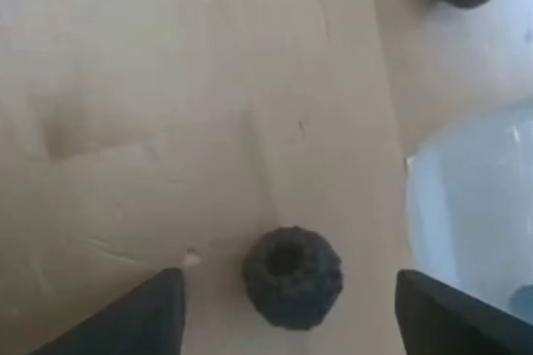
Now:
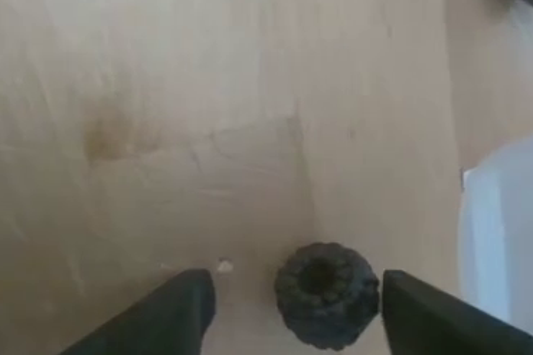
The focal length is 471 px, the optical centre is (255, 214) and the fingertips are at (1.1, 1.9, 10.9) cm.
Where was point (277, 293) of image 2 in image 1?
[246, 279]
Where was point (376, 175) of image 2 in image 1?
[323, 163]
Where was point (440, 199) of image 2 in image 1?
[382, 184]
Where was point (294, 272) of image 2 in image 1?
[261, 257]
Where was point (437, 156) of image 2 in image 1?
[379, 144]
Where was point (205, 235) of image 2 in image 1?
[168, 226]
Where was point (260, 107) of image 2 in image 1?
[213, 102]
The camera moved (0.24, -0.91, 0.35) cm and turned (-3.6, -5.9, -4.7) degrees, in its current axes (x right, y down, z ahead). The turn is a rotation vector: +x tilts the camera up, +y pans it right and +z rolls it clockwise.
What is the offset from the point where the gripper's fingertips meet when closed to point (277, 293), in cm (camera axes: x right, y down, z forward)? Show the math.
Same point in image 1: (246, 279)
Lens distortion: small
Corrected for the turn = (246, 279) rotated by (3.6, 5.9, 4.7) degrees = (290, 250)
Shift in y = 250 - 293 = -43 px
Pixels from centre = 250 - 214 = 36 px
Depth = (focal length * move down - pixels from centre * move ahead) / shift = (471 * (-0.91) - 36 * 0.35) / (-43) = (-428.61 - 12.6) / (-43) = -441.21 / (-43) = 10.3 cm
Right of the camera = (x - centre x) * depth / focal length = (277 - 255) * 10.3 / 471 = 0.5 cm
Down from the camera = (y - centre y) * depth / focal length = (293 - 214) * 10.3 / 471 = 1.7 cm
Offset = (right, down, depth) - fingertips = (0.5, 1.7, 10.3) - (1.1, 1.9, 10.9) = (-0.6, -0.2, -0.6) cm
If I closed now, would that point be between the fingertips? yes
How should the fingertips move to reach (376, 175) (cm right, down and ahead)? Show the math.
Same point in image 1: (323, 163)
Lens distortion: small
Corrected for the turn = (323, 163) rotated by (3.6, 5.9, 4.7) degrees = (380, 139)
Shift in y = 139 - 175 = -36 px
Pixels from centre = 139 - 214 = -75 px
Depth = (focal length * move down - pixels from centre * move ahead) / shift = (471 * (-0.91) - (-75) * 0.35) / (-36) = (-428.61 - (-26.25)) / (-36) = -402.36 / (-36) = 11.2 cm
Right of the camera = (x - centre x) * depth / focal length = (376 - 255) * 11.2 / 471 = 2.9 cm
Down from the camera = (y - centre y) * depth / focal length = (175 - 214) * 11.2 / 471 = -0.9 cm
Offset = (right, down, depth) - fingertips = (2.9, -0.9, 11.2) - (1.1, 1.9, 10.9) = (1.8, -2.8, 0.3) cm
If I closed now, would that point be between the fingertips? no
